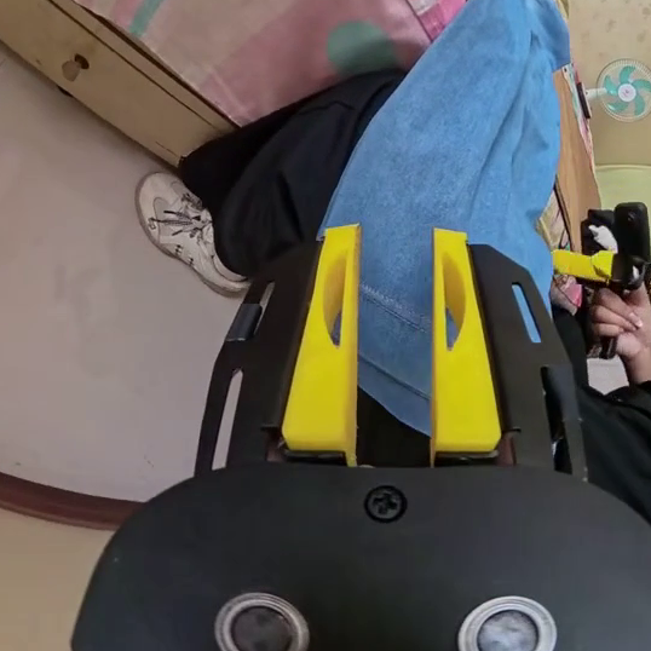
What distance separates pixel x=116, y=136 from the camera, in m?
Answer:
0.54 m.
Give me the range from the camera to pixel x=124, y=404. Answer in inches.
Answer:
25 in.
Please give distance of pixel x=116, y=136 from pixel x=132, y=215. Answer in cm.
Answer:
16 cm.
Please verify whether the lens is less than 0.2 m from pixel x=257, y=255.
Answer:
No.
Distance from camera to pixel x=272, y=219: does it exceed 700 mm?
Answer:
No.
